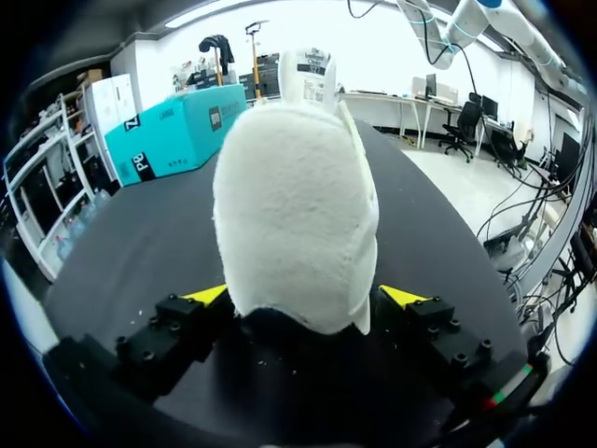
Operator: Less than 10 cm from the camera: is that where the surface at <166, 224> is? (Y/N)
Robot: N
Operator: the surface at <461, 132> further than 80 cm from cam
(Y/N)
Robot: Y
Operator: Of the surface at <371, 90> and the surface at <255, 83>, which one is farther from the camera?
Robot: surface at <371, 90>
Operator: Which is farther out, the surface at <385, 104> or the surface at <390, 366>?
Robot: surface at <385, 104>
Operator: Please compute the straight-line distance between the surface at <379, 81> and the surface at <255, 83>. [centimeters]
Robot: 191
